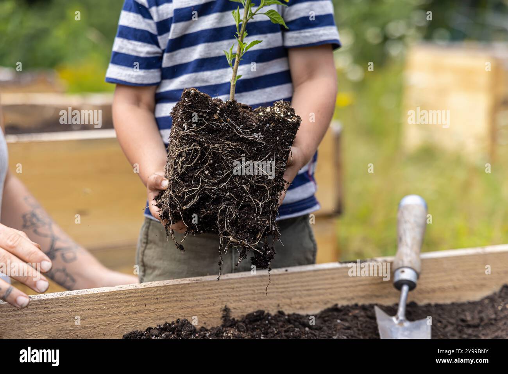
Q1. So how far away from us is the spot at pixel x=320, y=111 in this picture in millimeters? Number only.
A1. 982

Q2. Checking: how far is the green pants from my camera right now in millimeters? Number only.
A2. 1052

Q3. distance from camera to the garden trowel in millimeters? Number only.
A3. 1010

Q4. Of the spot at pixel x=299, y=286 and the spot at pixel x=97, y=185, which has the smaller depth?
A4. spot at pixel x=299, y=286

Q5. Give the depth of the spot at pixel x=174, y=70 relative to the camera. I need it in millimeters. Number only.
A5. 1023

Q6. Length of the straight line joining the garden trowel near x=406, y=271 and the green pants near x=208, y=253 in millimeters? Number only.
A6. 257

